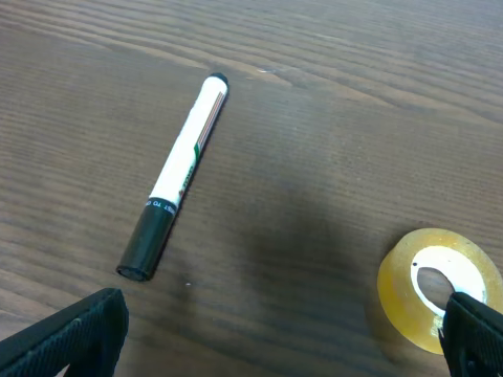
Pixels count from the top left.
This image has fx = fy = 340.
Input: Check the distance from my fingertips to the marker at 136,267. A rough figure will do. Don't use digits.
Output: Eighty-eight millimetres.
